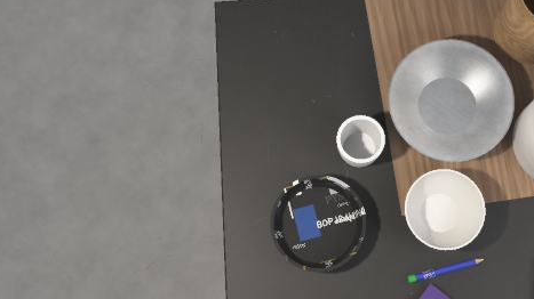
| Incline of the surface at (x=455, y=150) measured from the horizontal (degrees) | 42 |
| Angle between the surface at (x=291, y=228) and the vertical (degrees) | 90 |
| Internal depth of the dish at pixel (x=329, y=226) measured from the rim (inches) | 1.1 |
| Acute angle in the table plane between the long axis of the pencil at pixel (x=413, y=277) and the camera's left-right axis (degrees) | 14 |
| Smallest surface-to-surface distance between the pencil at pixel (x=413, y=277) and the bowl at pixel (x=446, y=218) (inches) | 1.2 |
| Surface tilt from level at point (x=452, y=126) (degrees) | 0 |
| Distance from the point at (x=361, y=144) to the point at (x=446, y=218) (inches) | 5.2 |
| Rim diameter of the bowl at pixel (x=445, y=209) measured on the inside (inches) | 3.4 |
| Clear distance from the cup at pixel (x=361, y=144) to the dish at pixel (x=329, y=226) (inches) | 0.9 |
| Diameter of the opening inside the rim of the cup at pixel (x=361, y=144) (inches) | 1.8 |
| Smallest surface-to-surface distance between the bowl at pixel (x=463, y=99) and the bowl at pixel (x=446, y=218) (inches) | 0.5 |
